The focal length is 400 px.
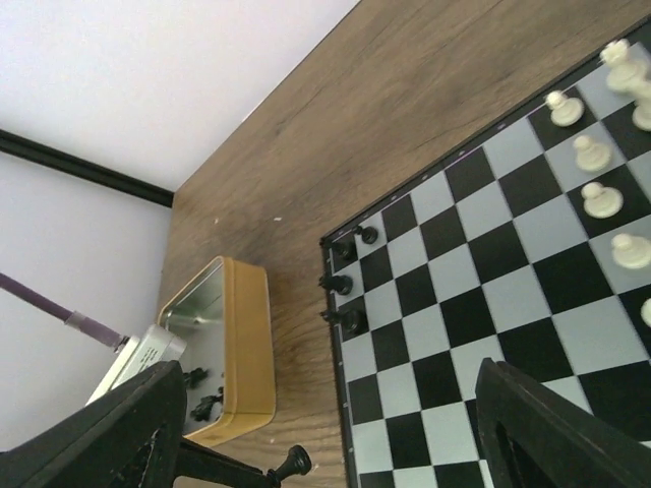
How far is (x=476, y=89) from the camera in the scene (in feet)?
1.03

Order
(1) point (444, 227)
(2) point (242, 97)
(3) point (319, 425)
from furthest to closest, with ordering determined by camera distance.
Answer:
1. (2) point (242, 97)
2. (3) point (319, 425)
3. (1) point (444, 227)

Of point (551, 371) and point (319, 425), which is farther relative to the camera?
point (319, 425)

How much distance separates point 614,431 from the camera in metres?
0.06

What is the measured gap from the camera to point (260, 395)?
1.266ft

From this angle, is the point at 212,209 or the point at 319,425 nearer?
the point at 319,425

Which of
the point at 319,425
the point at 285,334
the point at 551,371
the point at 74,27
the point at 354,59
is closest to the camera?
the point at 551,371

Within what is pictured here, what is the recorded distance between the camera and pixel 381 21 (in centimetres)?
44.3

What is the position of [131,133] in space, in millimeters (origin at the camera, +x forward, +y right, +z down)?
(726, -353, -203)

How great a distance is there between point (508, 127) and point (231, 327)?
0.31 meters

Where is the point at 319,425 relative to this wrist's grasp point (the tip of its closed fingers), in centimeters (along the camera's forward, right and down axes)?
(24.7, -0.5, 12.3)

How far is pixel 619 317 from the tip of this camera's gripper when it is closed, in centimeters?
17.0

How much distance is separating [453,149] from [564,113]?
7.9 centimetres

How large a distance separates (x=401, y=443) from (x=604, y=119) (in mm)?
231

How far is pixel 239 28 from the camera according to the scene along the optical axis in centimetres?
54.9

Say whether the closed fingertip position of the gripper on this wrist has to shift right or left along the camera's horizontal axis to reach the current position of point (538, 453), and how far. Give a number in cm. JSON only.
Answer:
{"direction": "right", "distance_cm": 3.6}

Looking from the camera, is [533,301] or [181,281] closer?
[533,301]

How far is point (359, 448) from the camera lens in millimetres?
284

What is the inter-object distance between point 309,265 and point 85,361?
511 millimetres

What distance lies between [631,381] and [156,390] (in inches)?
8.01

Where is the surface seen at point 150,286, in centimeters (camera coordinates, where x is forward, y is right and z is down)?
(81.0, -35.6, 8.7)

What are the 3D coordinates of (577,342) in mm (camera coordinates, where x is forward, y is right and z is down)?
(200, 129, 50)

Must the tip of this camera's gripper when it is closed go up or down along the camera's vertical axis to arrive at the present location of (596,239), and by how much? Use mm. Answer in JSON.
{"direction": "up", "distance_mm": 37}

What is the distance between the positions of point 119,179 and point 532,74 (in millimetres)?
794

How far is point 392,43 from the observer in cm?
41.7

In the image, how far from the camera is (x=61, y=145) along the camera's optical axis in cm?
75.1

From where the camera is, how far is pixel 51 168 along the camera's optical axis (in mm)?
763
